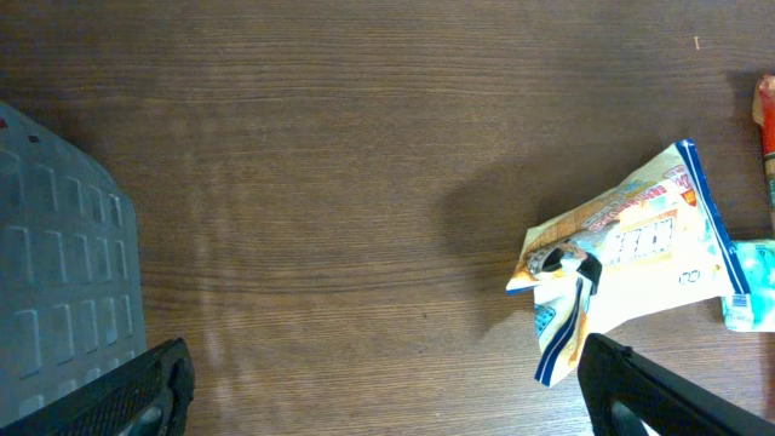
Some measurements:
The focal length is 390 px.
Question: Tell me whether the snack bag seen at x=631, y=258 sits left of the fingers. Write 1 for yes and 0 for no.
Answer: 0

Question: Tell me whether the grey bin seen at x=70, y=300 sits left of the fingers. Write 1 for yes and 0 for no.
Answer: 1

Question: Estimate depth: the snack bag seen at x=631, y=258. Spell it out.
Answer: Thirty centimetres

Question: Along the gripper's forward direction, how far do the fingertips have left to the grey bin seen at x=70, y=300? Spell it out.
Answer: Ten centimetres

